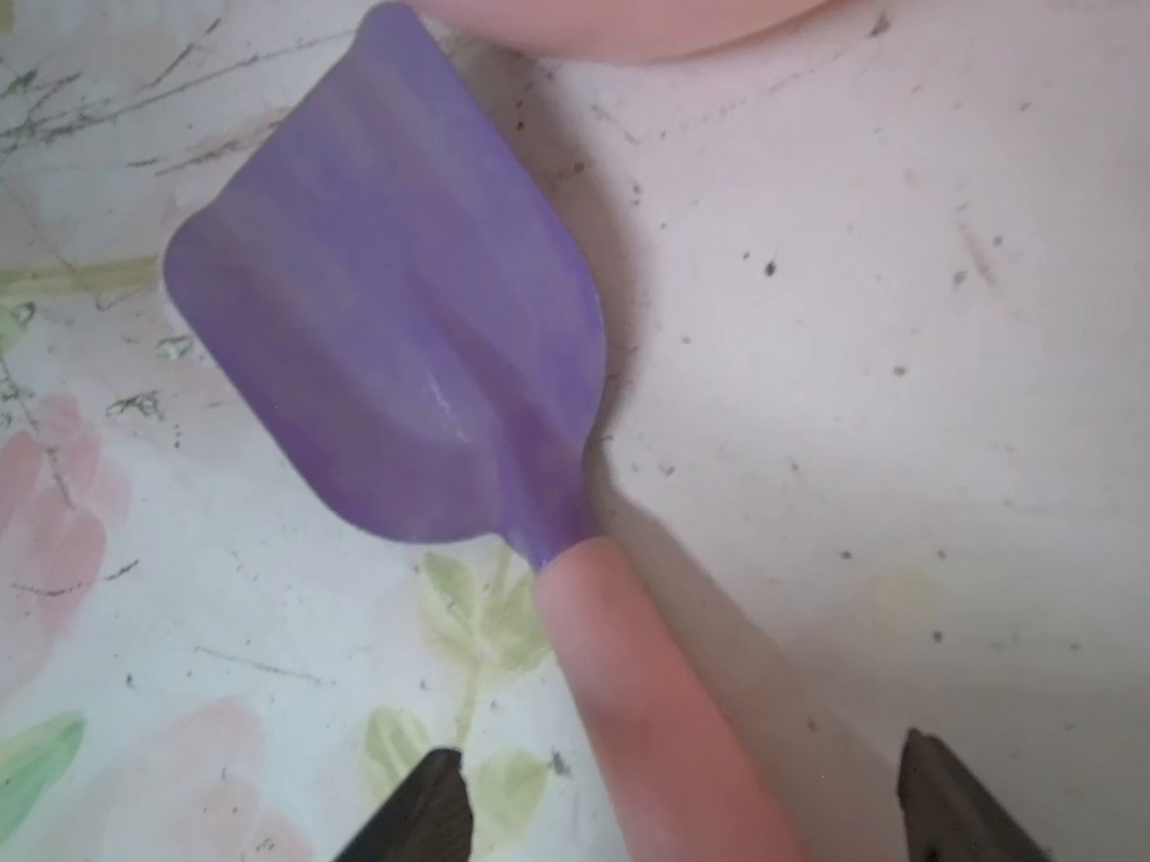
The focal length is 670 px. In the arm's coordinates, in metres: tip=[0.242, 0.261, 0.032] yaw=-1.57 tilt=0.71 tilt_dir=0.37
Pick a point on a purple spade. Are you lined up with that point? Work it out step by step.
Purple spade: pixel (383, 292)
Going straight down, the gripper lands at: (697, 765)
Error right in the picture ≈ -0.063 m
Error up in the picture ≈ 0.076 m
Picture right, in the arm's axes = (cos(yaw), sin(yaw)) = (cos(-1.57), sin(-1.57)) = (0.001, -1.000)
Picture up, in the arm's axes = (-sin(yaw), cos(yaw)) = (1.000, 0.001)
Move = error right * picture right + error up * picture up = -0.063 * (0.001, -1.000) + 0.076 * (1.000, 0.001) = (0.076, 0.063) m
Target = tip + move = (0.242, 0.261) + (0.076, 0.063) = (0.318, 0.324) m
Distance to move = sqrt(0.076^2 + 0.063^2) = 0.099 m
Lined up (within 0.02 m)? 0.099 >= 0.02, so no
